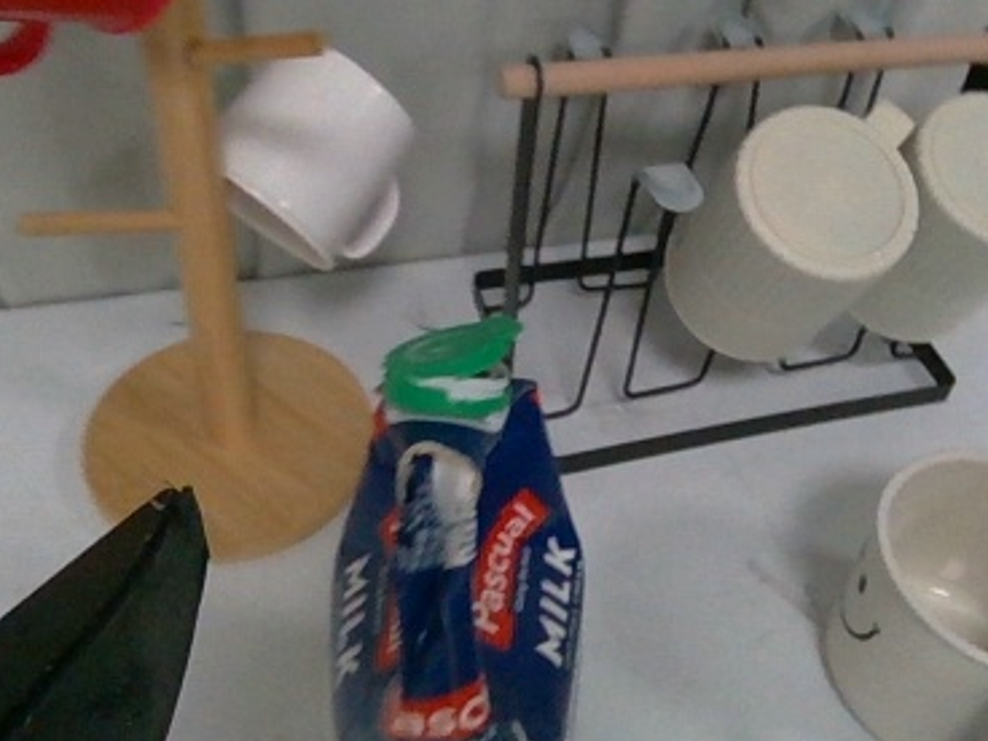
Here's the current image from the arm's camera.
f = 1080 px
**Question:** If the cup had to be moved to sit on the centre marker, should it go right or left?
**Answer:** Left.

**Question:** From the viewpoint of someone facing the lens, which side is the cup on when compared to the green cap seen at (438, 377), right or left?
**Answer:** Left.

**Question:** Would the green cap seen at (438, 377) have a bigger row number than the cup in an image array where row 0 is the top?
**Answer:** No.

